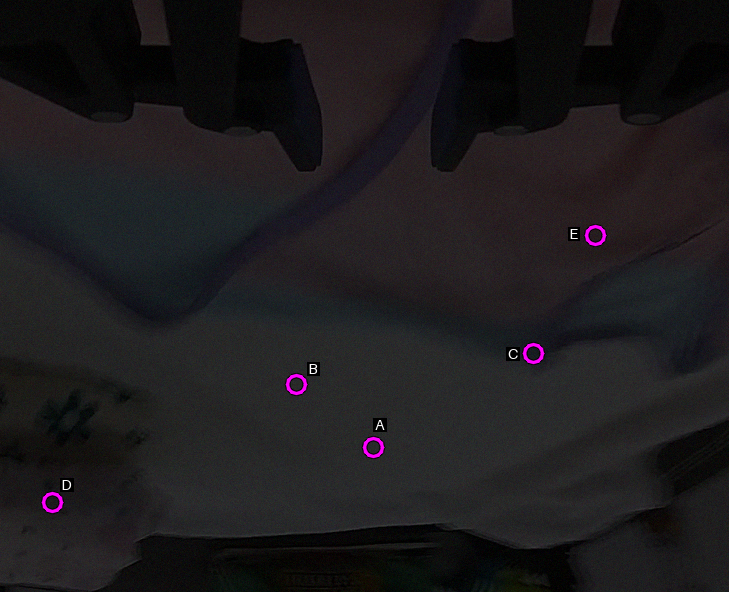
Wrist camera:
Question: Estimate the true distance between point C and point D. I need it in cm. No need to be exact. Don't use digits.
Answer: twenty-seven centimetres

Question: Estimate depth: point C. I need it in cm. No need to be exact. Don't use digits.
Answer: thirty-three centimetres

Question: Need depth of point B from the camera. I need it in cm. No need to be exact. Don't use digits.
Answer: thirty-five centimetres

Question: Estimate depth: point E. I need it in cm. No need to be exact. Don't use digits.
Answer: twenty-seven centimetres

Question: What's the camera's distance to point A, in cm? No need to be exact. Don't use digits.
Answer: forty-three centimetres

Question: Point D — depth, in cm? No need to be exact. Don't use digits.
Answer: twenty-six centimetres

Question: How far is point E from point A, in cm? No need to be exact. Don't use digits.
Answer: twenty-four centimetres

